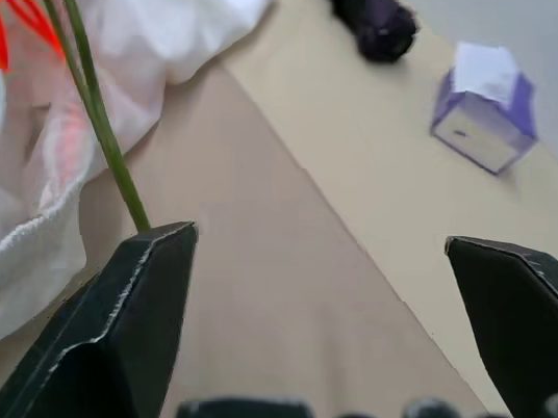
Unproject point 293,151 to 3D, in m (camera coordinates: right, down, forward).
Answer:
(0.012, -0.048, 0.343)

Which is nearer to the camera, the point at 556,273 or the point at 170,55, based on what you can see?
the point at 556,273

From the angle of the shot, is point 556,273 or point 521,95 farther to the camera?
point 521,95

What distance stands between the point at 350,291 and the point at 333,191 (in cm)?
8.8

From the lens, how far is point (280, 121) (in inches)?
14.08

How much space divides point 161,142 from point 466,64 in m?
0.354

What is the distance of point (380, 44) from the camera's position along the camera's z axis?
462 mm

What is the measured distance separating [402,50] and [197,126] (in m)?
0.293

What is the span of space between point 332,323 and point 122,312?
218 mm

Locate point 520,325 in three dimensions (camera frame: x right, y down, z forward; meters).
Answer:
(0.043, 0.021, 0.071)

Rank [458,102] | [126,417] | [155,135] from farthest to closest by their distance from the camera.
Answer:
[458,102] → [155,135] → [126,417]

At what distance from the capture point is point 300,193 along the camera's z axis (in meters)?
0.318

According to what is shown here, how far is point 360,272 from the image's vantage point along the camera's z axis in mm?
297

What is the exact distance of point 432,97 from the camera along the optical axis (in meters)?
0.497

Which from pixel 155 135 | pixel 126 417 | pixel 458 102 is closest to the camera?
pixel 126 417

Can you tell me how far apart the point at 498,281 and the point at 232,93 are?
30.3 centimetres

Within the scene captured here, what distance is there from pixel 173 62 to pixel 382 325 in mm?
242

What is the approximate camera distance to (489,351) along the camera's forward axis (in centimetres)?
8.1

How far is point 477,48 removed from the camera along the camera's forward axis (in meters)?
0.476

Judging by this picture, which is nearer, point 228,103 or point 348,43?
point 228,103

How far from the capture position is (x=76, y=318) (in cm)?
6.0

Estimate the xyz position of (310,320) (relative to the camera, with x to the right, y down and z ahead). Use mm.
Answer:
(20, 70, 257)

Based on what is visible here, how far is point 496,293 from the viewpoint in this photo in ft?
0.259
